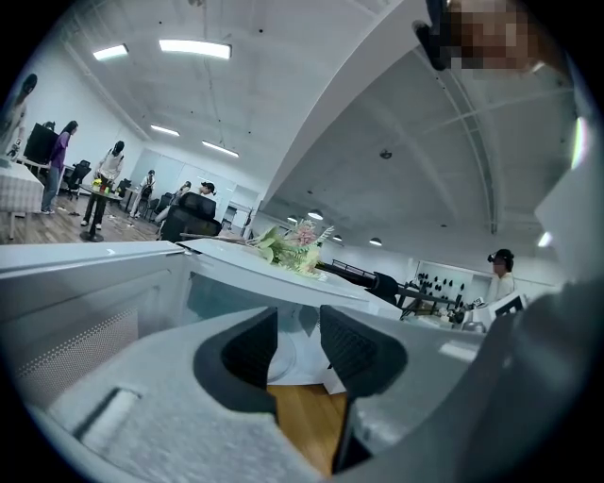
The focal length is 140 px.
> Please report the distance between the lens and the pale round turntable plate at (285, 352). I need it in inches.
11.5 inches
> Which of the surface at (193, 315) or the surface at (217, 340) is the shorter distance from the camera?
The surface at (217, 340)
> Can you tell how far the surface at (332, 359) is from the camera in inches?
3.1 inches
